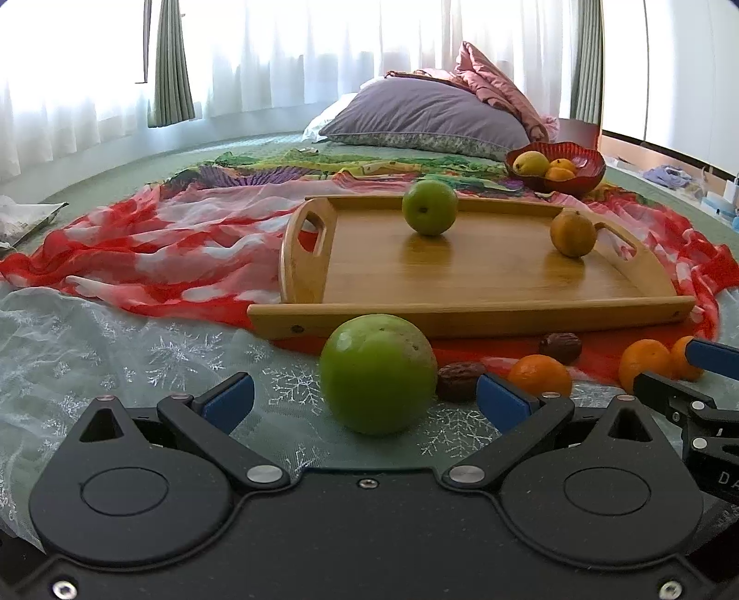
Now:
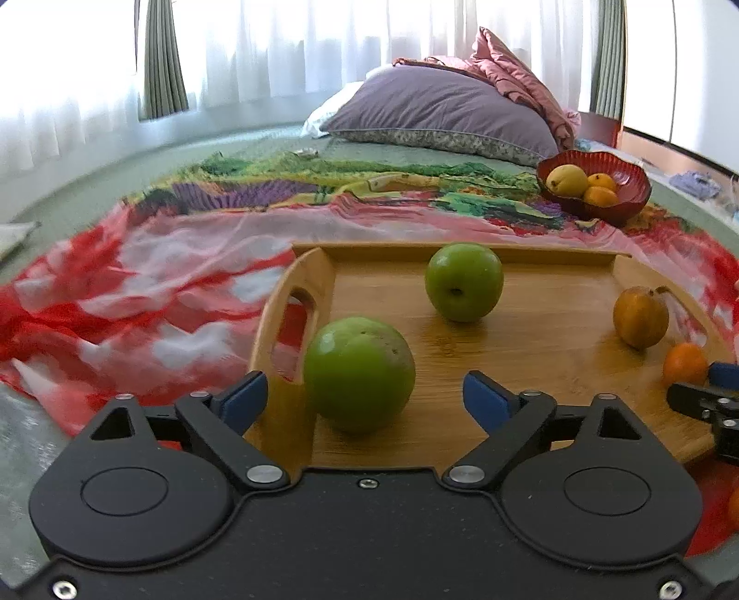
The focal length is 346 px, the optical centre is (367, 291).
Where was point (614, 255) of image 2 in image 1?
[562, 208]
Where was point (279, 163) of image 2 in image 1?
[285, 157]
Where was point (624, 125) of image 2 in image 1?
[602, 129]
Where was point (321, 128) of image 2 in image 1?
[320, 133]
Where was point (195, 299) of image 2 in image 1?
[231, 229]
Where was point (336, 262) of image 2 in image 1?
[338, 209]
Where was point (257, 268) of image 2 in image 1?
[277, 215]
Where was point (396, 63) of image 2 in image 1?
[387, 75]
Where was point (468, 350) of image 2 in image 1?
[434, 250]
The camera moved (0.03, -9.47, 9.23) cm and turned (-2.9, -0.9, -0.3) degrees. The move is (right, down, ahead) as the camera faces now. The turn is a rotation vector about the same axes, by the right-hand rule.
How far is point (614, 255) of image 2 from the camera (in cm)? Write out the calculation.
Match in image 1: (562, 208)
Lens distortion: too large to triangulate
Depth by eye: about 31.5 cm
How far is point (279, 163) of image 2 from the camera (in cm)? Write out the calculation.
Match in image 1: (285, 157)
Lens distortion: too large to triangulate
Depth by eye: about 65.9 cm
